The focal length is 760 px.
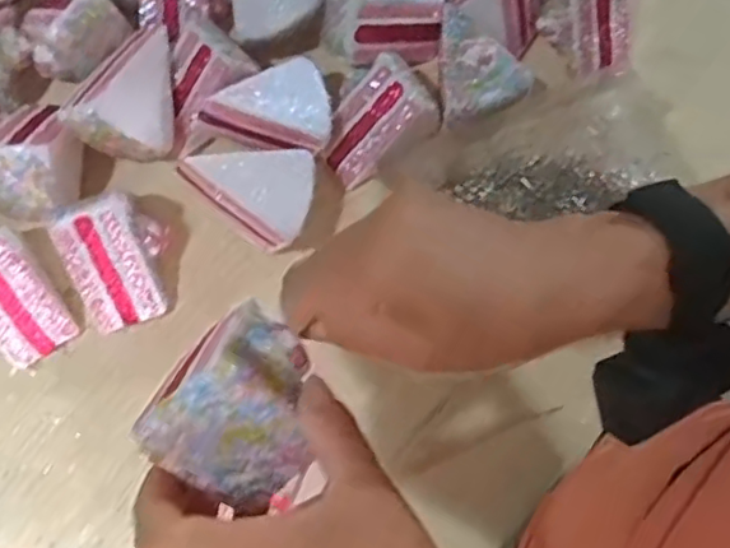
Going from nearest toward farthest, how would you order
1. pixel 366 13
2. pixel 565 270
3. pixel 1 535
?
pixel 565 270, pixel 1 535, pixel 366 13

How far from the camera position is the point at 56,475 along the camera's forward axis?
514mm

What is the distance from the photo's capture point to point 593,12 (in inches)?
23.18

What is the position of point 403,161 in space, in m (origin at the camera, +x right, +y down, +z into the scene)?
(0.029, -0.085, 0.575)

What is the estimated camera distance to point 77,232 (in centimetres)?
49.9

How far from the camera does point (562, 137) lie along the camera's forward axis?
0.612 m

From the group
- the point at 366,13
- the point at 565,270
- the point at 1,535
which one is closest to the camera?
the point at 565,270

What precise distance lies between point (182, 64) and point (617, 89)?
0.349 metres

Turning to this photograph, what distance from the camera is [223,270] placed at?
55.3 centimetres

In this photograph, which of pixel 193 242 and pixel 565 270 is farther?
pixel 193 242

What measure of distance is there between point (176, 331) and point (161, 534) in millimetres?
283

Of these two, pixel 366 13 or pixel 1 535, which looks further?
pixel 366 13

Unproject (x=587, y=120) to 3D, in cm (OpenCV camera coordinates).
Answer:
(18.0, -12.4, 61.3)

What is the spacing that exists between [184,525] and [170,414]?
0.042 meters

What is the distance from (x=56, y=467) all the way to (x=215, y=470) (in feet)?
0.861

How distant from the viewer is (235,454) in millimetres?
302

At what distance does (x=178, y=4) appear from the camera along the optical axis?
1.877 feet

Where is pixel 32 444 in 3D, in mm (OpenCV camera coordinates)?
(-227, 116, 520)

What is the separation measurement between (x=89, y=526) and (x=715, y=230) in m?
0.421

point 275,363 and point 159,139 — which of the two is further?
point 159,139

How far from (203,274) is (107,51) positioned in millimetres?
179

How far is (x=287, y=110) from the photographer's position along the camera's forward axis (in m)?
0.525

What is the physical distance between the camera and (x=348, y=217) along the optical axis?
0.583 meters
